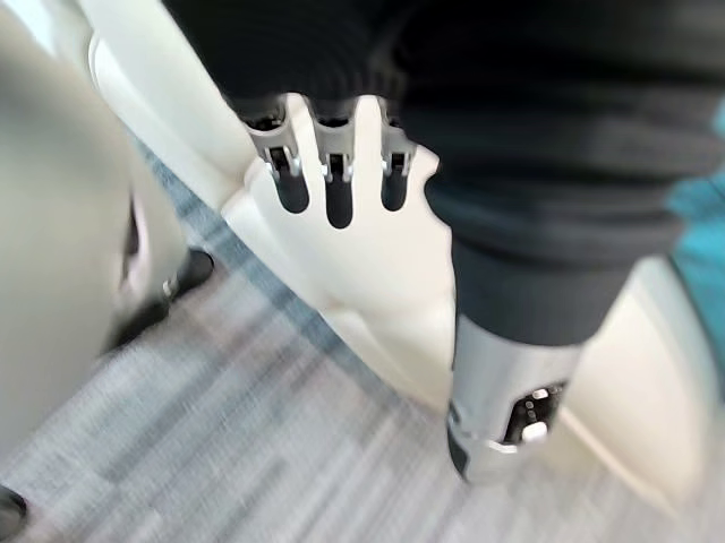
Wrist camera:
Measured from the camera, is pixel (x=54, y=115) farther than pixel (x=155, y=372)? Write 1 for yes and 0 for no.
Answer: 0
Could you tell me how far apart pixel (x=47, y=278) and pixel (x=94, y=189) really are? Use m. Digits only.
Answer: 0.048
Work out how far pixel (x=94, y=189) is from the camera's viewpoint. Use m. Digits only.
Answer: 0.170
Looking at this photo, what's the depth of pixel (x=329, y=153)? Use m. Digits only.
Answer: 0.145
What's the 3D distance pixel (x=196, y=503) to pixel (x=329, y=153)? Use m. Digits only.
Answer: 0.630
